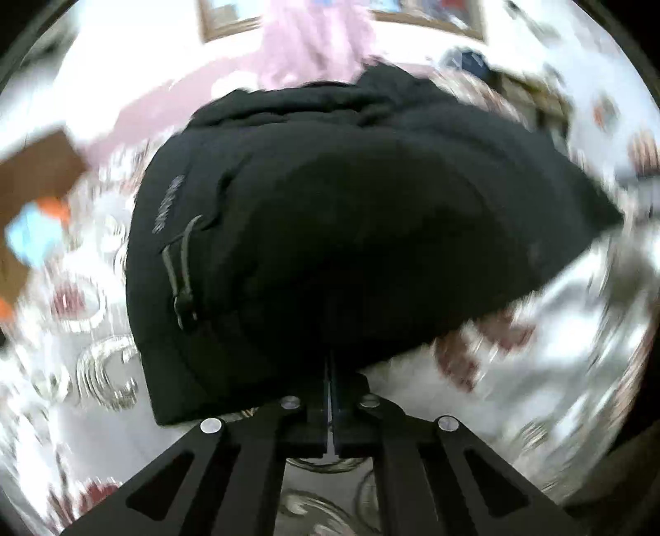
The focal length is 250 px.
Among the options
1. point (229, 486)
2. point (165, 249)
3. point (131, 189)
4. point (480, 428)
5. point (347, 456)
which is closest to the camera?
point (229, 486)

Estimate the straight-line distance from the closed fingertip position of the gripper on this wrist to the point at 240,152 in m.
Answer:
0.143

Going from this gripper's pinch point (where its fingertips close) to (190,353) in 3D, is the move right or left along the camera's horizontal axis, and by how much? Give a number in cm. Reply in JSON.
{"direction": "left", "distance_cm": 6.4}

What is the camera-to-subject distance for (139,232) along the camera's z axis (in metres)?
0.134

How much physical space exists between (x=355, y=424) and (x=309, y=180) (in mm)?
105

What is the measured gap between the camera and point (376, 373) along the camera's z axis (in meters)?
0.116

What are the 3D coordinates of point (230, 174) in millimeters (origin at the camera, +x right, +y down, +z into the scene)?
(-57, -67, 135)

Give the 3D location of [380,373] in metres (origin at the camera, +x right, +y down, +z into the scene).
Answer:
(0.026, 0.042, 0.116)

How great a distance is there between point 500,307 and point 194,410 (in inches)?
6.49

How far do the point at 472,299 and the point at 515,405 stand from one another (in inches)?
2.51

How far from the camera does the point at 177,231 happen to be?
4.78 inches

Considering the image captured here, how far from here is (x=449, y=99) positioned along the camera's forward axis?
317mm

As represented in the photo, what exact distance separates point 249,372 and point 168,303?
0.054 metres

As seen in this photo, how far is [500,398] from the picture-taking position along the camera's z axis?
0.097 m

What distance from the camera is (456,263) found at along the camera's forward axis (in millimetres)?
110

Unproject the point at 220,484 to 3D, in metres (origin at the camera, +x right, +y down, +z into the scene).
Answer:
(-0.028, 0.052, 0.047)

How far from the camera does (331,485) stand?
8.9 cm

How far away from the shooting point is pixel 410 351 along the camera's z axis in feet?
0.381

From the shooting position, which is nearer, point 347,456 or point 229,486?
point 229,486

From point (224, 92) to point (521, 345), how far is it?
1.438m

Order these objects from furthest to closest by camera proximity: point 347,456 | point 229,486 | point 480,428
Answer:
1. point 480,428
2. point 347,456
3. point 229,486

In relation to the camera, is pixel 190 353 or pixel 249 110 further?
pixel 249 110

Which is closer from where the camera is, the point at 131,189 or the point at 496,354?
the point at 496,354

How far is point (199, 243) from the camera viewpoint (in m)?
0.113

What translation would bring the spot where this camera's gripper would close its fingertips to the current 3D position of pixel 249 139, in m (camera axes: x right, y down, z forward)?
(-0.058, -0.146, 0.033)

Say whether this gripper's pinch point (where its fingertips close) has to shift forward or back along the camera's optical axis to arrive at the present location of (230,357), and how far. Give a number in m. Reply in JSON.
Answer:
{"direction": "back", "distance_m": 0.027}

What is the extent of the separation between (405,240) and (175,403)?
0.447 ft
